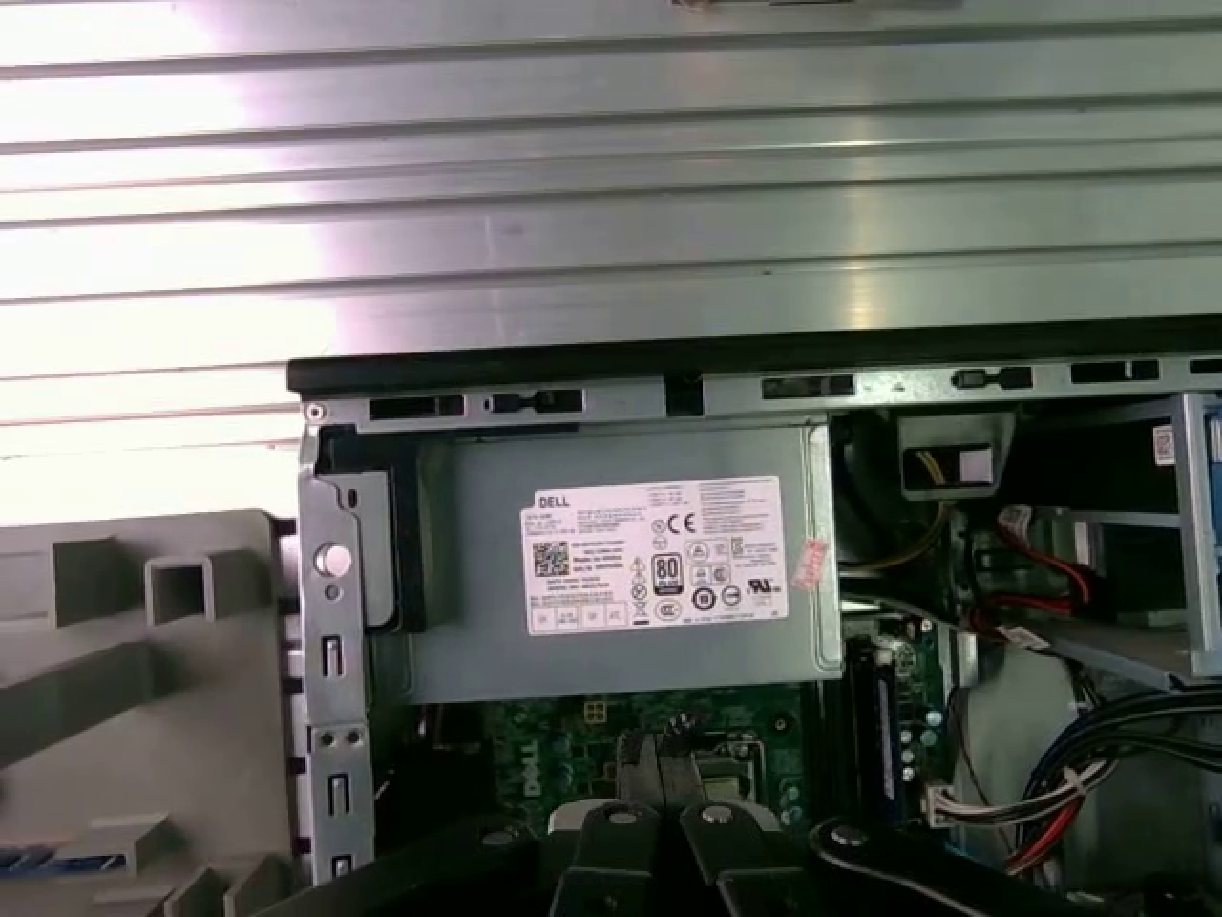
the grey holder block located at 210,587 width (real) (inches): 1.1
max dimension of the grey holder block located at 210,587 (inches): 2.1
